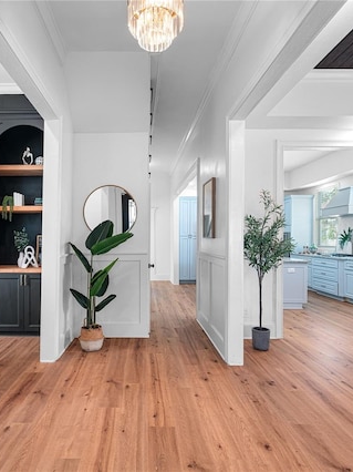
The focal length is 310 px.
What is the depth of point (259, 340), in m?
3.414
